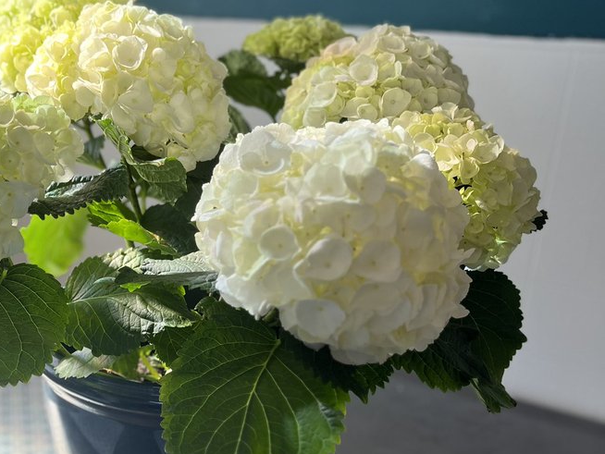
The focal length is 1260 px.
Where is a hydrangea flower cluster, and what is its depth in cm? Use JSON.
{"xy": [338, 235], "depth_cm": 66.1}
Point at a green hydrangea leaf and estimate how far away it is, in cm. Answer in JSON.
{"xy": [244, 411], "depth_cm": 72.0}
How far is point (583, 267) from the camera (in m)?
1.27
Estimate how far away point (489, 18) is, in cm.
125.7
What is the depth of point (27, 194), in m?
0.75
